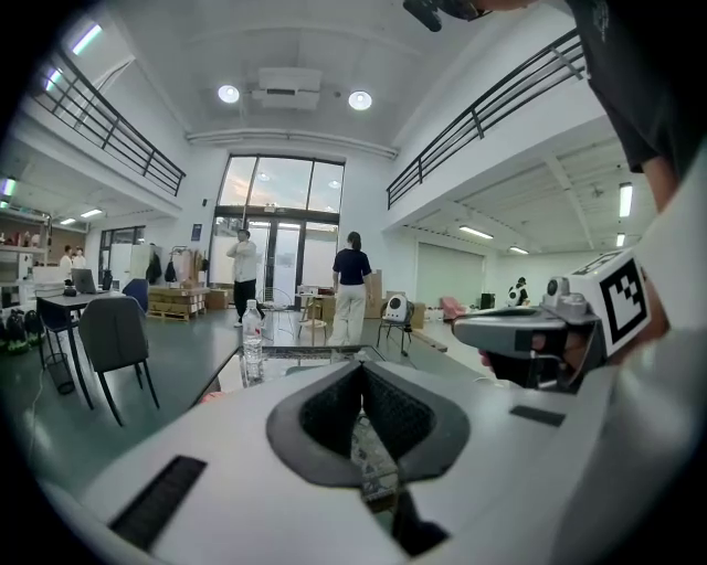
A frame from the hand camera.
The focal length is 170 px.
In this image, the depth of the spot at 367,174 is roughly 4.26 m.
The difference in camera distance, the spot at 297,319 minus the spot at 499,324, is 3.38 m.
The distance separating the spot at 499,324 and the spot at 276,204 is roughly 4.93 m.
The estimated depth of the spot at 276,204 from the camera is 3.98 m.
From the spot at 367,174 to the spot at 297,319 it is 4.26 m.
